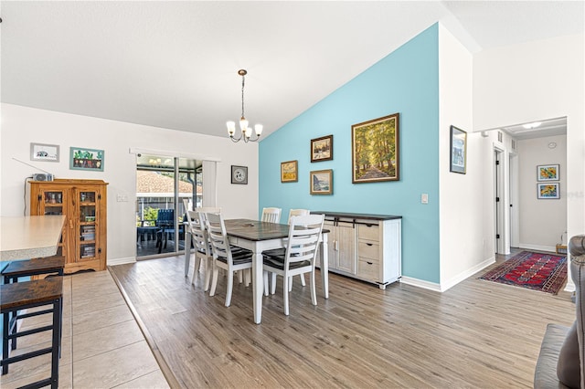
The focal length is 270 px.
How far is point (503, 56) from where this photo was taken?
3.65 metres

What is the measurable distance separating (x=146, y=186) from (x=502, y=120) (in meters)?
5.73

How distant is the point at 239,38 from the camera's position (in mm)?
3088

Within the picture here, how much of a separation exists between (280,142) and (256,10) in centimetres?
306

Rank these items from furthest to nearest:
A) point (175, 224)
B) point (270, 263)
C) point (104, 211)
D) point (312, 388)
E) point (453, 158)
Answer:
1. point (175, 224)
2. point (104, 211)
3. point (453, 158)
4. point (270, 263)
5. point (312, 388)

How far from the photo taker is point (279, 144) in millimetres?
5719

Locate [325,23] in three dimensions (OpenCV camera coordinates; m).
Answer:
(0.37, -1.90, 3.05)

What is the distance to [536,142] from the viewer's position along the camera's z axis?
5.66m

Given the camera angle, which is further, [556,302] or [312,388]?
[556,302]

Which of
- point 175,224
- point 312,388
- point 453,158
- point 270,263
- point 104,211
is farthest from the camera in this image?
point 175,224

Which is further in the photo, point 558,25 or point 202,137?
point 202,137

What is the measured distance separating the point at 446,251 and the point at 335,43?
9.51 ft

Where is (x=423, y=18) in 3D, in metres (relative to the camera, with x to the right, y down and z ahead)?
(1.51, -2.02, 3.16)

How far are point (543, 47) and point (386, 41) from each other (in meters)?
1.90

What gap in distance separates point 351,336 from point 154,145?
4537mm

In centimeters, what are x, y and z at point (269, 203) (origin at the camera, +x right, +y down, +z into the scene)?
(-51, 19, 600)

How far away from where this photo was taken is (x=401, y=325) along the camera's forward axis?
2393 millimetres

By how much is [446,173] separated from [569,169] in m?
1.40

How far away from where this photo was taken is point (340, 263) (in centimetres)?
380

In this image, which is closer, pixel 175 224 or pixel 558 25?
pixel 558 25

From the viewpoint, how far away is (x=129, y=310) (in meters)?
2.75

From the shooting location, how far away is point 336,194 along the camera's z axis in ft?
14.8

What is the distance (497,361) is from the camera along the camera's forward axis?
1887mm
